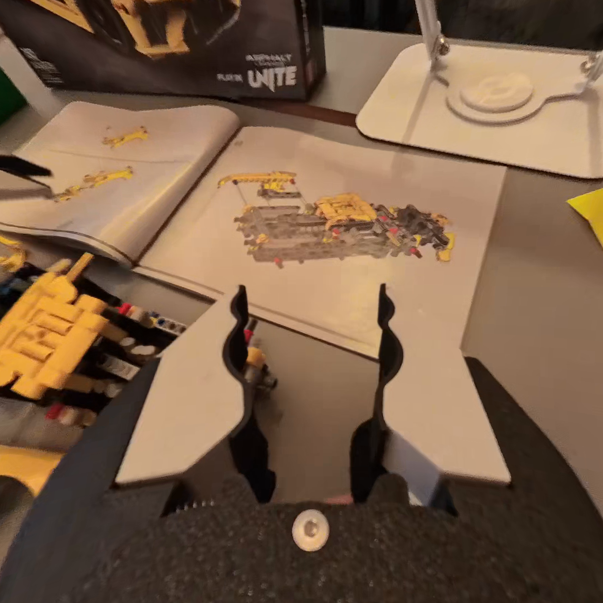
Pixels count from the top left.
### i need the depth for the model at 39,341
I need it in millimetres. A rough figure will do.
Approx. 167 millimeters.

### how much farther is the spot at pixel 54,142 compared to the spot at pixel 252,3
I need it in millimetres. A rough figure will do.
Approx. 100 millimeters.

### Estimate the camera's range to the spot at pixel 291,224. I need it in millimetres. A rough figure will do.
Approx. 259 millimeters.

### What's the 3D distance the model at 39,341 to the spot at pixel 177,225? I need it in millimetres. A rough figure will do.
Approx. 145 millimeters.

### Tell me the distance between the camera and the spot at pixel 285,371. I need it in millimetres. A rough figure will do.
Approx. 201 millimeters.

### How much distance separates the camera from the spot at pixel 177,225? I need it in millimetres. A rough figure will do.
Approx. 279 millimeters.

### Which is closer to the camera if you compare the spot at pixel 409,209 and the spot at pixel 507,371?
The spot at pixel 507,371.

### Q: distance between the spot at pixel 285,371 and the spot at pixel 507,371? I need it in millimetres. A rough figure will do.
Approx. 136 millimeters.

